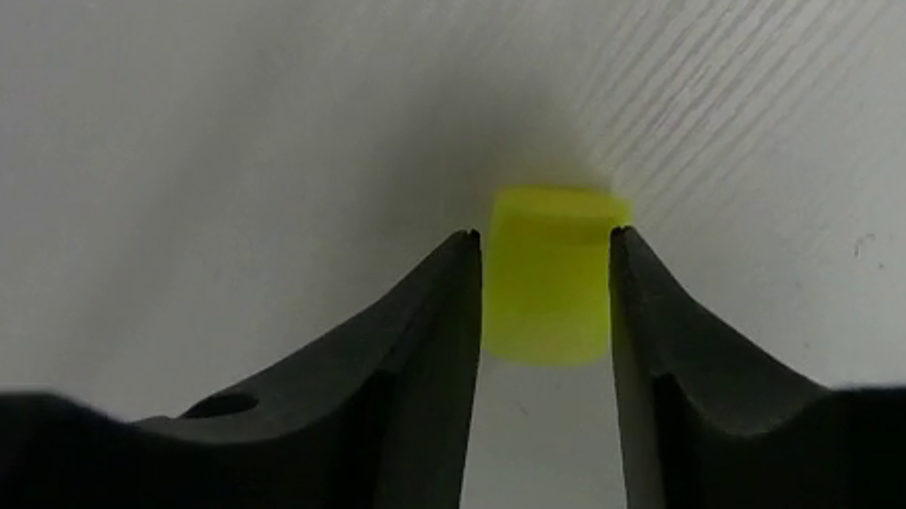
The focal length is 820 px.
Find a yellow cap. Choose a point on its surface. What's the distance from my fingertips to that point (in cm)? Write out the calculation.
Where the fingertips would meet: pixel (546, 246), depth ≈ 14.9 cm
Yellow cap: pixel (551, 232), depth ≈ 15.2 cm
Forward = object depth - fingertip depth = 15.2 - 14.9 = 0.3 cm
Right of the fingertips ≈ 0.1 cm
Down from the fingertips ≈ -0.2 cm
Total distance = √(forward² + right² + down²) = √(0.3² + 0.1² + (-0.2)²) = 0.4 cm
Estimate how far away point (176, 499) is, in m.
0.043
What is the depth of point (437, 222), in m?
0.158
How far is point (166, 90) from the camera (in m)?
0.144
